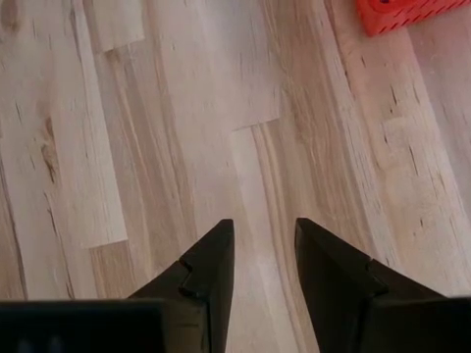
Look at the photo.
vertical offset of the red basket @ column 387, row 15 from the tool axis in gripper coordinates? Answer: 8.0 centimetres up
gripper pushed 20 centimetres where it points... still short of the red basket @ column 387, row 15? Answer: No
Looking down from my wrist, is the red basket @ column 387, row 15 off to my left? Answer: No
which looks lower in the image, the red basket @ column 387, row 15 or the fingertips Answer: The fingertips
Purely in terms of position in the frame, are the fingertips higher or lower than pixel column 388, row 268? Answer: Higher
